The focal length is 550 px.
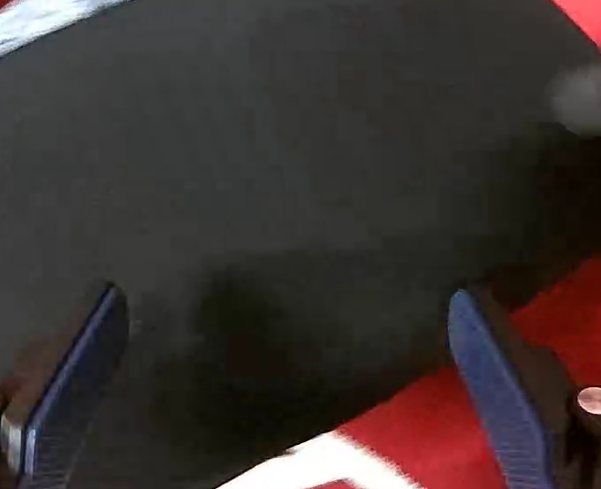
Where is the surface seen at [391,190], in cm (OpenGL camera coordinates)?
(2.9, 1.7, -17.2)

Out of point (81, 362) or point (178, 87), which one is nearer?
point (81, 362)

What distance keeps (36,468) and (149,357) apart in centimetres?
9.5

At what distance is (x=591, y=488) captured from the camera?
5.9 cm

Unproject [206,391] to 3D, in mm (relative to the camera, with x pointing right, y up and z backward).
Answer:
(-28, -46, -162)

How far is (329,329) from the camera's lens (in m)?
0.164

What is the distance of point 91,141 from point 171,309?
67 millimetres

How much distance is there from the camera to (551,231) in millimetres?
166

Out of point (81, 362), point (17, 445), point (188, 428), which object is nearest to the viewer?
point (17, 445)

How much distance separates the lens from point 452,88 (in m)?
0.178

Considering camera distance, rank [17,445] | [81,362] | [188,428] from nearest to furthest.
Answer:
[17,445], [81,362], [188,428]

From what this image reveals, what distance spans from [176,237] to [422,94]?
9.5 centimetres

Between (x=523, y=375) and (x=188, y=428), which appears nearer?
(x=523, y=375)

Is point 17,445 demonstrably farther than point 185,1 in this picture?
No

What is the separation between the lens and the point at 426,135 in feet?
0.575

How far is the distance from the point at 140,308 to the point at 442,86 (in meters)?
0.125

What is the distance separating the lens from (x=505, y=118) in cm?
17.5

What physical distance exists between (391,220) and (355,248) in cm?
1.4

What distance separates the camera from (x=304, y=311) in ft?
0.542

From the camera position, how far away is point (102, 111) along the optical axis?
0.183 m

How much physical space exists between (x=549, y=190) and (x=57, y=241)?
0.166m

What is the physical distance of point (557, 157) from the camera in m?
0.170

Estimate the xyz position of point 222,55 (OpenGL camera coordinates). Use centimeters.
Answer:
(-2.8, 6.7, -18.5)
